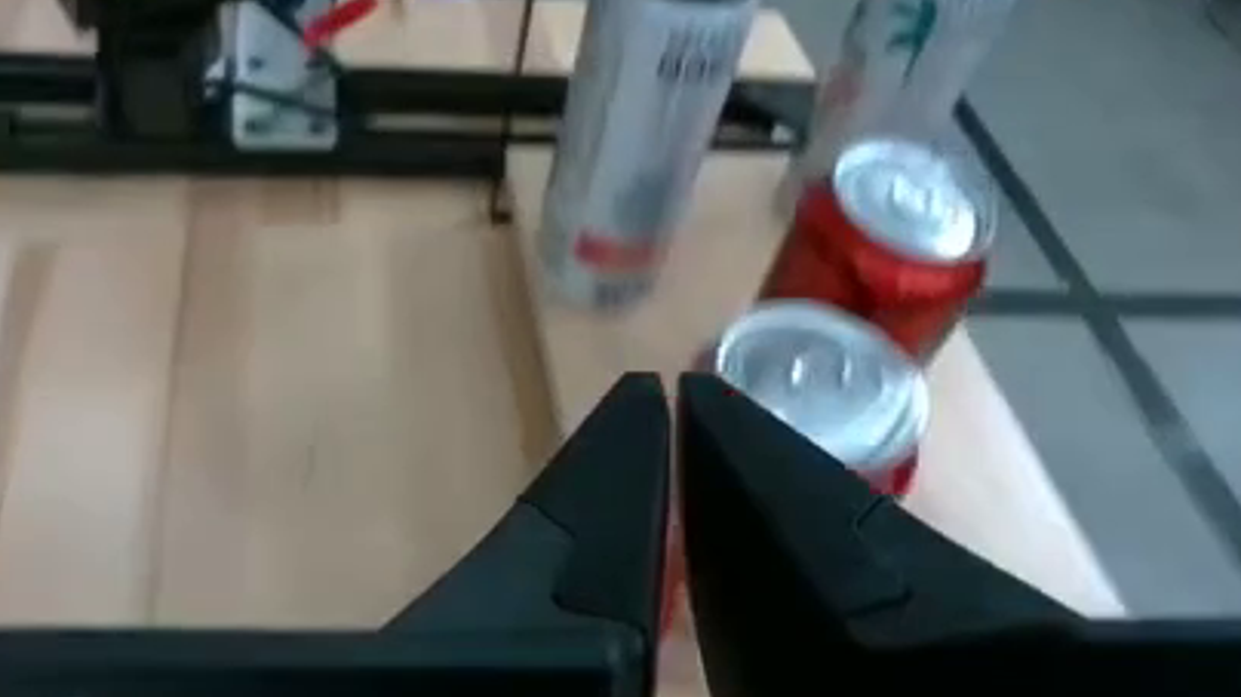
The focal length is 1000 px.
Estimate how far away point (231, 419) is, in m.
0.41
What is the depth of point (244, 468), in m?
0.39
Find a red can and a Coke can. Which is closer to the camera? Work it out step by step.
Red can: at (883, 256), depth: about 30.7 cm
Coke can: at (806, 357), depth: about 26.0 cm
Compare the depths: 26.0 < 30.7
Closer to the camera: Coke can
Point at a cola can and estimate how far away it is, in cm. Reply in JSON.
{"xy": [671, 10], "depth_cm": 32.9}
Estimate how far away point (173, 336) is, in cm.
43.0
